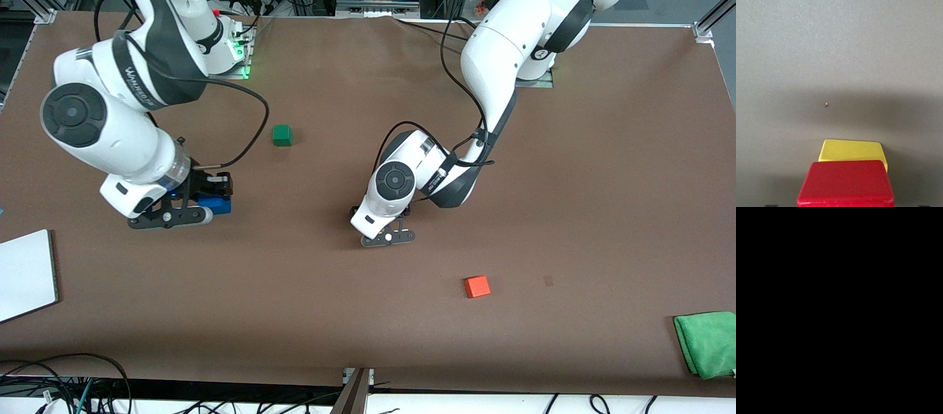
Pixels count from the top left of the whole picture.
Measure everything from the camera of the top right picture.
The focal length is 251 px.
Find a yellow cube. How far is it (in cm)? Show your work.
Location: (851, 151)
Edge pixels: (821, 147), (885, 157)
Size in the image = √((885 − 821)² + (157 − 147)²) = 65 px
Physical size ≈ 5.0 cm
Depth = focal length × physical size ÷ size in the image = 251 × 5.0 ÷ 65 = 19.3 cm
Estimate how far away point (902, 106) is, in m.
0.21
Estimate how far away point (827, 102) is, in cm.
20.8
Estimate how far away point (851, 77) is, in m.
0.20
